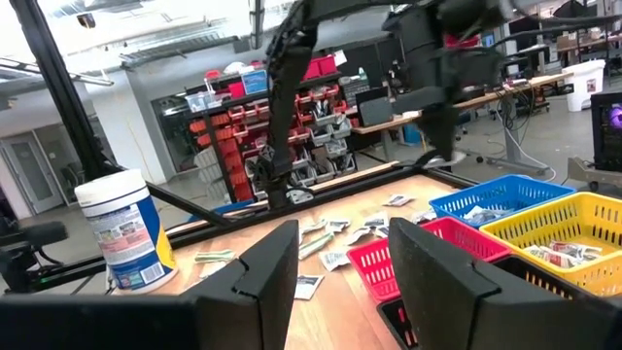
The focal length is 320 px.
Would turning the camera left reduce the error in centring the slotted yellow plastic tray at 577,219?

no

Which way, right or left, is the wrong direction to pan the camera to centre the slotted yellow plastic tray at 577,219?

left

